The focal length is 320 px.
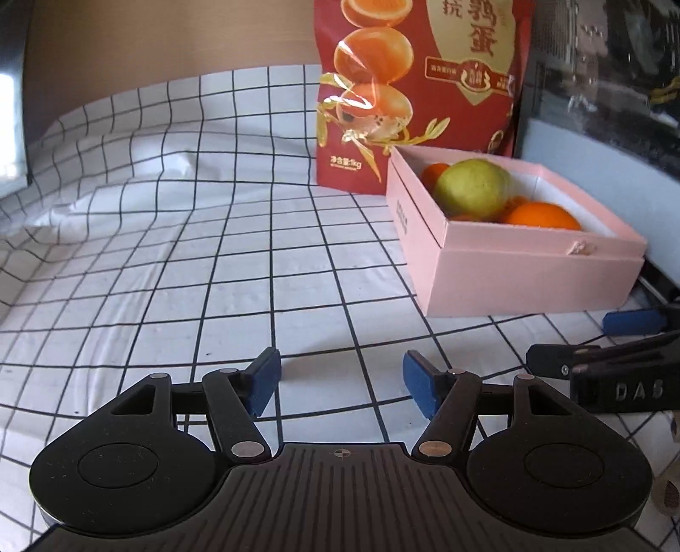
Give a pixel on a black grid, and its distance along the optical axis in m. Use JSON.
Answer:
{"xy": [178, 271], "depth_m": 0.237}

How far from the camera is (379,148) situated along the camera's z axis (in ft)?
1.093

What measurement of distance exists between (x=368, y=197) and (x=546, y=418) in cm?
33.1

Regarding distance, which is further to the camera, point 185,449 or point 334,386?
point 334,386

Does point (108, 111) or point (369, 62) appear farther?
point (108, 111)

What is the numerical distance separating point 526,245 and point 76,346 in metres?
0.305

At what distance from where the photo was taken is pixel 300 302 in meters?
0.211

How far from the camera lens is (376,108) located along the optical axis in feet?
1.015

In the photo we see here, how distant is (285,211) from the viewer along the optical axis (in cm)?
32.9

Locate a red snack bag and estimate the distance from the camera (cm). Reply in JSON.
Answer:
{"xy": [420, 85], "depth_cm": 28.8}

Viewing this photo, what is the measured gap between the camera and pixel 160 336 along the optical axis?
17.9 centimetres

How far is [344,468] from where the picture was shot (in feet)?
0.179

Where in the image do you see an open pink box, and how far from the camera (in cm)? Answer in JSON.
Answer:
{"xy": [527, 271], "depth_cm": 17.7}

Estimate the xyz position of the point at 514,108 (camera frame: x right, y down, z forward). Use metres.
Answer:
(0.217, -0.214, 0.310)

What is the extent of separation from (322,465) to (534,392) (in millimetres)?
64

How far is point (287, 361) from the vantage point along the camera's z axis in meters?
0.170

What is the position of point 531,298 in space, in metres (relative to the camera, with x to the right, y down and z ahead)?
(0.131, 0.012, 0.191)

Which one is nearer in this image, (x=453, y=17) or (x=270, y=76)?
(x=453, y=17)

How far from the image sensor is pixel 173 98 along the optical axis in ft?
1.109

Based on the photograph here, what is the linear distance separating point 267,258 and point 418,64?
0.257 metres
